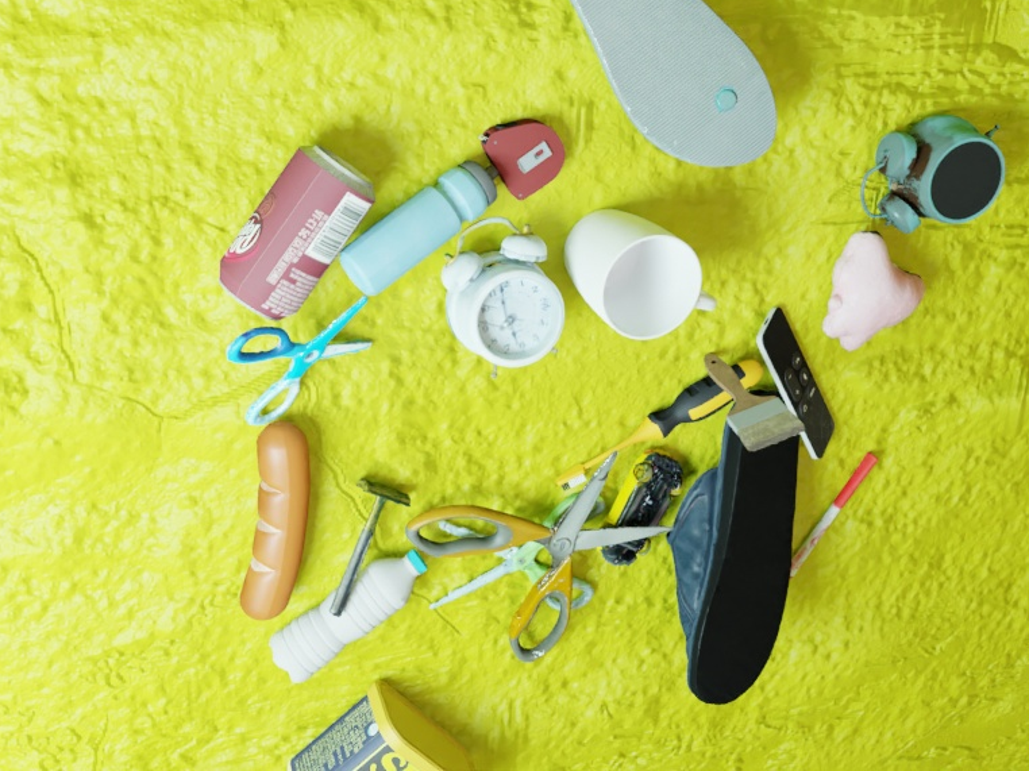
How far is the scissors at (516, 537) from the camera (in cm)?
101.2
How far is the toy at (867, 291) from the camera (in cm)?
104.4
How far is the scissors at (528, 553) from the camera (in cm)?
104.2
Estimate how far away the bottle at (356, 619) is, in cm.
98.3
